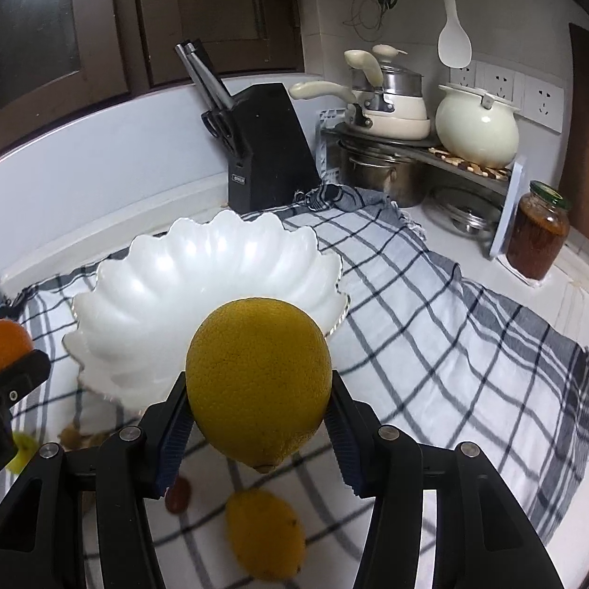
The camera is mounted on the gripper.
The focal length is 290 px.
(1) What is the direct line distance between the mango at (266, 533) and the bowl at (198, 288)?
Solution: 0.286 m
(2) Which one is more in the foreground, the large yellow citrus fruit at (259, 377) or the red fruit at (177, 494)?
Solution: the large yellow citrus fruit
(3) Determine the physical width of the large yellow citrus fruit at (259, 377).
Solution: 0.050 m
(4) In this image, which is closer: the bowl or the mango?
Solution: the mango
